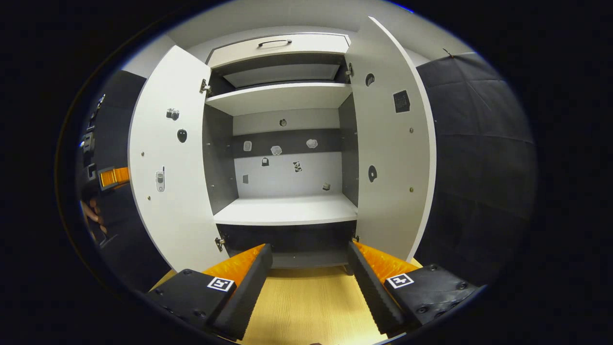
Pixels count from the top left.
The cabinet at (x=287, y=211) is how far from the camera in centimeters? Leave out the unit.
47.5

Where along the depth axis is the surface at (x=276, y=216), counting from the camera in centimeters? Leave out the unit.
44.0

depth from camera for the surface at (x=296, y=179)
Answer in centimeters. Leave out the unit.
66.3

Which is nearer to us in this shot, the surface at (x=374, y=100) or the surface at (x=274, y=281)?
surface at (x=374, y=100)

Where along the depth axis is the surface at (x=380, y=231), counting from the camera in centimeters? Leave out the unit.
27.8

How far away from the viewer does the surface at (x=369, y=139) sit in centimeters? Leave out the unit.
32.7

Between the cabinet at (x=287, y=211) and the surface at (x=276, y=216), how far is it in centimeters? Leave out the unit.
4.6

